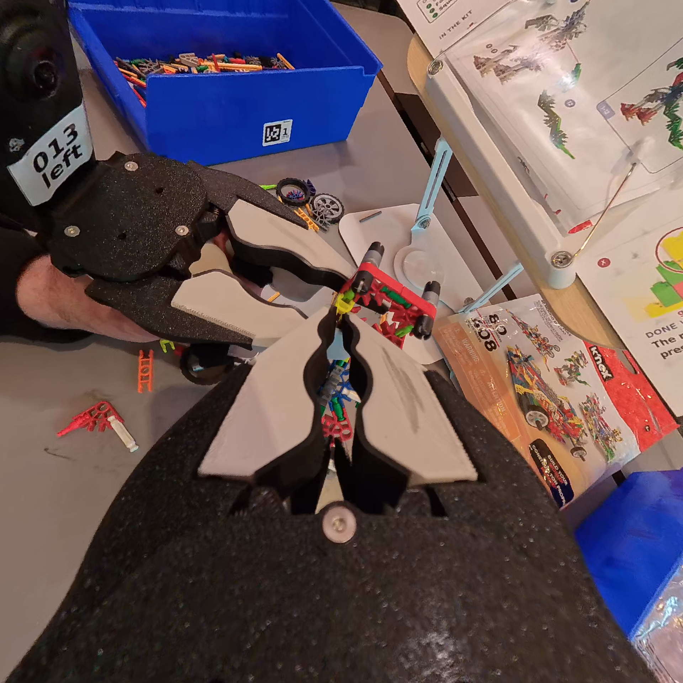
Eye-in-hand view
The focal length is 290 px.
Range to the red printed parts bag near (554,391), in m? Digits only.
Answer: 0.37
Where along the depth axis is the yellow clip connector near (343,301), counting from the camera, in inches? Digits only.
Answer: 6
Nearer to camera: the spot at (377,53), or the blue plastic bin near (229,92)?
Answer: blue plastic bin near (229,92)
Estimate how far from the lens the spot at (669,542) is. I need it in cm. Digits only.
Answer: 24
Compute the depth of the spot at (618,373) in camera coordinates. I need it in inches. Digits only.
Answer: 17
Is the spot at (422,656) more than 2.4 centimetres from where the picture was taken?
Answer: yes
